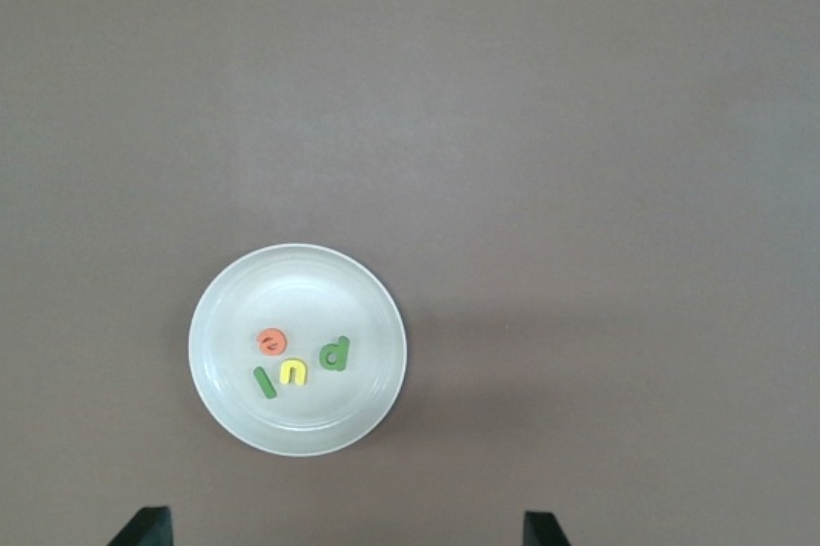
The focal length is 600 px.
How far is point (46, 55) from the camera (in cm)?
52.5
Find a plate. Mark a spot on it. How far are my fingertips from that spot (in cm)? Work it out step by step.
Where the fingertips would meet: pixel (353, 523), depth ≈ 16.4 cm
Plate: pixel (298, 332), depth ≈ 55.7 cm
Ahead = object depth − fingertip depth = 55.7 − 16.4 = 39.3 cm
Right of the fingertips ≈ -7.7 cm
Down from the fingertips ≈ -3.7 cm
Straight-line distance = √(ahead² + right² + down²) = √(39.3² + (-7.7)² + (-3.7)²) = 40.2 cm
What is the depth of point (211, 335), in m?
0.547
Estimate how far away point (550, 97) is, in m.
0.532
